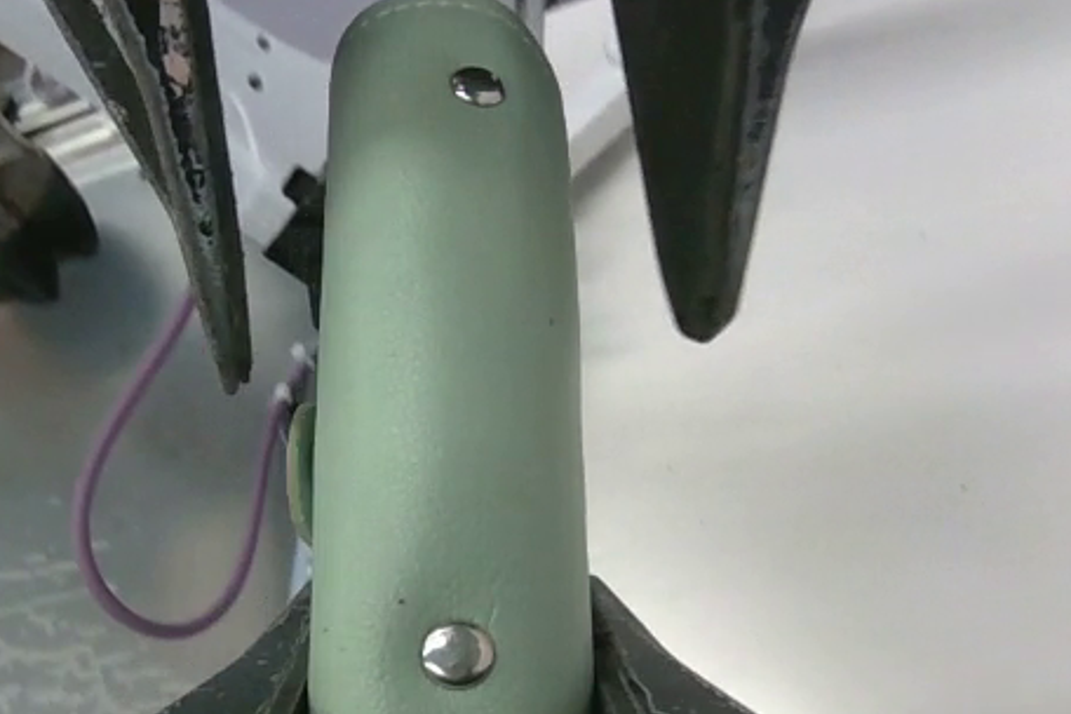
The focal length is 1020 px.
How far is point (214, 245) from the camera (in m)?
0.129
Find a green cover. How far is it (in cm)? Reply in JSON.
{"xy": [449, 447], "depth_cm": 10.5}
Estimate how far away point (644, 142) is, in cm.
16.2
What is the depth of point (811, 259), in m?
0.467
